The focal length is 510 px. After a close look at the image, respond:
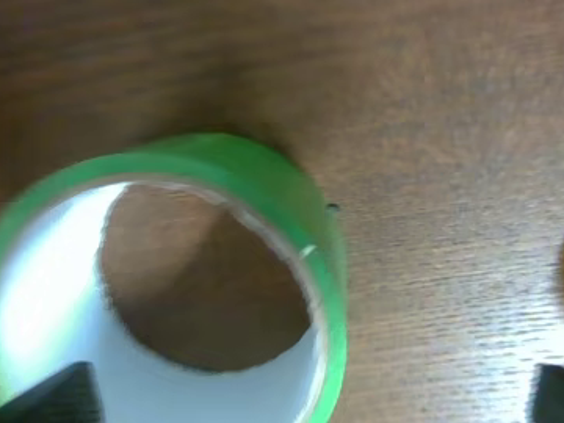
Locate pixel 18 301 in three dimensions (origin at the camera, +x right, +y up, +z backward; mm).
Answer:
(-64, -22, -130)

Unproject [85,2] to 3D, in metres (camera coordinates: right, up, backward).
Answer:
(-0.060, 0.065, -0.160)

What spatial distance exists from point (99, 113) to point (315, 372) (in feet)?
0.349

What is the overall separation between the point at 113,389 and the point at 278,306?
5.6cm

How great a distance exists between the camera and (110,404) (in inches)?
5.97

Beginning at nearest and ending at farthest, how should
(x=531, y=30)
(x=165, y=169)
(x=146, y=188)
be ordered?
1. (x=165, y=169)
2. (x=531, y=30)
3. (x=146, y=188)

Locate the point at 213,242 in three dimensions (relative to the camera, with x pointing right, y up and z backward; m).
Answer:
(-0.022, -0.010, -0.171)

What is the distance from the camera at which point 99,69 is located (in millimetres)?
164

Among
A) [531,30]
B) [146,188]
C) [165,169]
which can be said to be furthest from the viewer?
[146,188]

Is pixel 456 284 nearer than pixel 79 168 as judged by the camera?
No

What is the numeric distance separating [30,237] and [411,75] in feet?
0.371

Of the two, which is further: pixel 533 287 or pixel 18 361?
pixel 533 287

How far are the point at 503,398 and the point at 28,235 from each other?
15.6 centimetres

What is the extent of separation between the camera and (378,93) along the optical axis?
155 millimetres

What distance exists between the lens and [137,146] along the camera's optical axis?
0.550 feet

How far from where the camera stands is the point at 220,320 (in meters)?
0.178

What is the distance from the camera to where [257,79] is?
0.519 feet

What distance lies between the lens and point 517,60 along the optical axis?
14.7cm

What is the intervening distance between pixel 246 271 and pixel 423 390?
7.4 cm

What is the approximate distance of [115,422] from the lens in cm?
14.7

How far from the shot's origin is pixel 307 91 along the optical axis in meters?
0.157

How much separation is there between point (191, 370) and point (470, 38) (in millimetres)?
144
